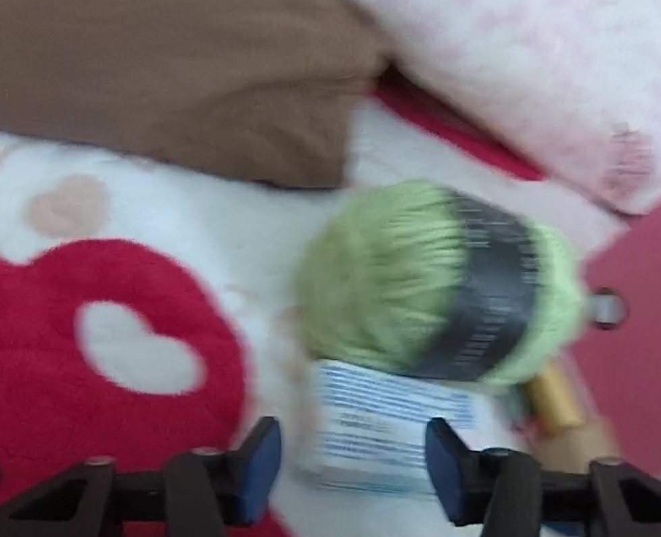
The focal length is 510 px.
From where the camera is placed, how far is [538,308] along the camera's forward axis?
17.7cm

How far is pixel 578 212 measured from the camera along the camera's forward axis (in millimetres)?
403

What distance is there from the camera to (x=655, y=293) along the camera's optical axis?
0.234 metres

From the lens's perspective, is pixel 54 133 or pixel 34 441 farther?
pixel 54 133

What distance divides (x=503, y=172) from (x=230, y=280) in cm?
24.6

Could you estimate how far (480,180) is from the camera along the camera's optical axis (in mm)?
330

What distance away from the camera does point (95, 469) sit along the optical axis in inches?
3.37

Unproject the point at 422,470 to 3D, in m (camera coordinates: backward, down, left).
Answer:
(-0.166, 0.071, -0.032)

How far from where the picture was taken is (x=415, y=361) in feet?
0.580

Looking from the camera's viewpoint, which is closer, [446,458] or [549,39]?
[446,458]

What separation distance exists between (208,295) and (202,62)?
0.092 m

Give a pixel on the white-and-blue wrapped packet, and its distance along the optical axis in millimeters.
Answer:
(380, 435), 165 millimeters

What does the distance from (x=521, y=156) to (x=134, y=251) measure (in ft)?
1.041

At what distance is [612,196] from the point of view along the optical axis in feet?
1.441

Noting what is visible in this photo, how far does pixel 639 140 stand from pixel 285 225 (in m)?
0.397

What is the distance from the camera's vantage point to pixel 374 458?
0.522ft

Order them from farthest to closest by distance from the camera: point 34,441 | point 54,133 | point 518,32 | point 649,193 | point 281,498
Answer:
point 649,193, point 518,32, point 54,133, point 281,498, point 34,441

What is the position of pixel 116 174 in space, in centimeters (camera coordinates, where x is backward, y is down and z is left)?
(-18.8, -3.9, 8.6)
